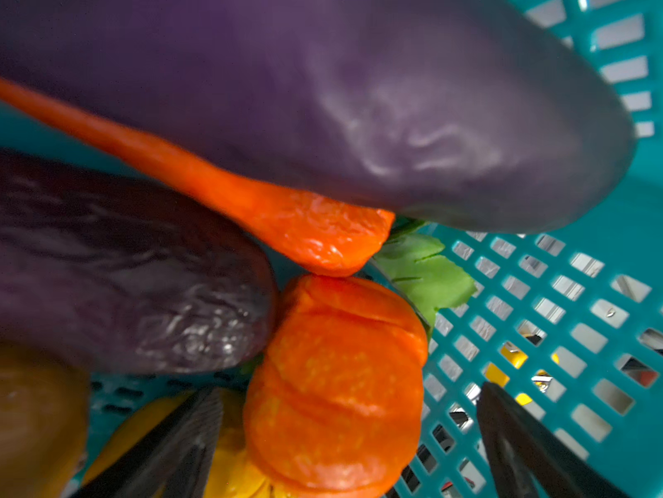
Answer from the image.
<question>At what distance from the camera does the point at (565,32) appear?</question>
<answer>67 mm</answer>
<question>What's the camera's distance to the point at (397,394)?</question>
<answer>83 mm</answer>
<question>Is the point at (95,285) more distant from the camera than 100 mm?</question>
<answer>no</answer>
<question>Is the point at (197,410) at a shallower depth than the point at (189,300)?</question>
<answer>no</answer>
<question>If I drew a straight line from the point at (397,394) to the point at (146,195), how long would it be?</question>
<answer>83 mm</answer>
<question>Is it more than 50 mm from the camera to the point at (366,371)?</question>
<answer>yes</answer>
